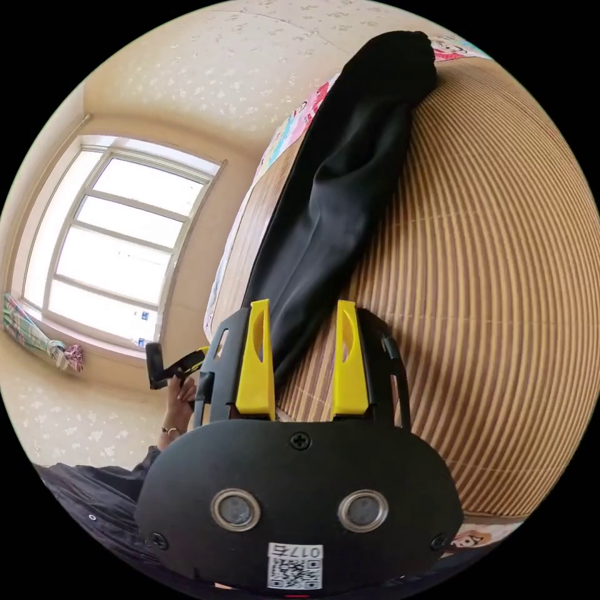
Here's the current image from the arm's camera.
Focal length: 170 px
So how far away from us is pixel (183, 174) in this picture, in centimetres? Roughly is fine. Roughly 112 centimetres
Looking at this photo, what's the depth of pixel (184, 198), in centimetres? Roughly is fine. Roughly 118 centimetres
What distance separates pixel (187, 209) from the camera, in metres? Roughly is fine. Roughly 1.21 metres
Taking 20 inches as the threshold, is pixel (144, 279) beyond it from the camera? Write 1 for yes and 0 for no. 1
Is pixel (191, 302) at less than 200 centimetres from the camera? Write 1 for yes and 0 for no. 1
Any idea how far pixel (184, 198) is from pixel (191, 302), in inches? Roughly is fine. Roughly 38 inches
